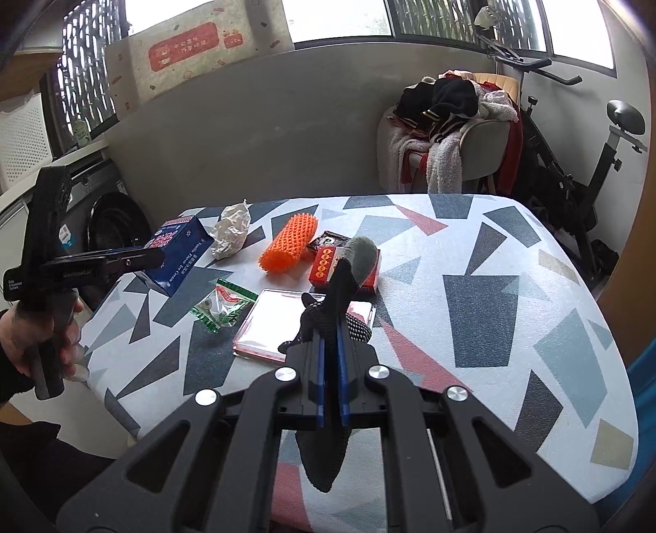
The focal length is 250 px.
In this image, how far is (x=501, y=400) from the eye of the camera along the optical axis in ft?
0.56

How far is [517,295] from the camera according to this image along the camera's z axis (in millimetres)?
261

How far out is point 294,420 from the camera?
0.06 meters

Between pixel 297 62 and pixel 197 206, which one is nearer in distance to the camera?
pixel 297 62

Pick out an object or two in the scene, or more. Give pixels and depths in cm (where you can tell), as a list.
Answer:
- bench (484, 287): 28.7 cm
- washing machine (110, 213)
- exercise bike (599, 174)
- chair (484, 143): 72.5 cm
- printed carton (176, 254): 21.3 cm

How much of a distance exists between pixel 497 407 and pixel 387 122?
47.02 inches

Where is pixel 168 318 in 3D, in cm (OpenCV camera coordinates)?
(-26.7, 9.3, 35.5)

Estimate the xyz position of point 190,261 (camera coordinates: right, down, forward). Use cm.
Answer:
(-13.8, -0.2, 22.8)

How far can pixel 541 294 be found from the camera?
0.25 meters

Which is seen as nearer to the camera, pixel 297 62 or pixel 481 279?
pixel 481 279

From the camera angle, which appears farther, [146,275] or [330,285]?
[146,275]

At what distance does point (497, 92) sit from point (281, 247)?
1014mm

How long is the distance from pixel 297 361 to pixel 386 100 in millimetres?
1340

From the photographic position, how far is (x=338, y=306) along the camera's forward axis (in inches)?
5.00

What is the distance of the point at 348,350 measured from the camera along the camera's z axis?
0.09 m

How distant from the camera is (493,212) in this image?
418 millimetres

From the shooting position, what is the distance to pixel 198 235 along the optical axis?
23.4cm

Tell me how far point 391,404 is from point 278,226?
1.606ft
